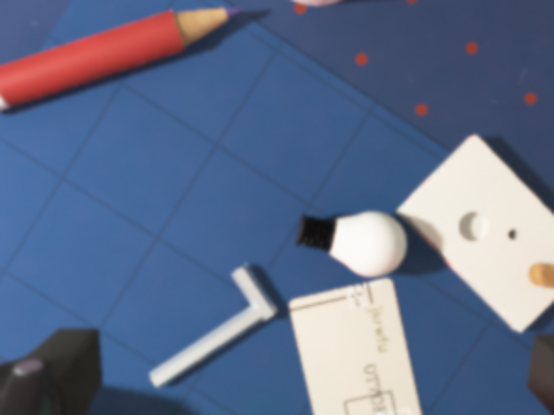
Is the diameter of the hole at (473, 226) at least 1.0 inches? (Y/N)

N

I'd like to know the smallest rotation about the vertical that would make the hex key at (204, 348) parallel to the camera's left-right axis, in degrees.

34

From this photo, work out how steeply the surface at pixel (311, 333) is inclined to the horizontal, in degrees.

0

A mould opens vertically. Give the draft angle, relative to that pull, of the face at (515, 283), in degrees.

90

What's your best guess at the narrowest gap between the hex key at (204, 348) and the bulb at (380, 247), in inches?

1.1

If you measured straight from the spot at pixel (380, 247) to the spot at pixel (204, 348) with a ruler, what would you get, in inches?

3.9

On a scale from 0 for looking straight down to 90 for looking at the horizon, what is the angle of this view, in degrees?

3

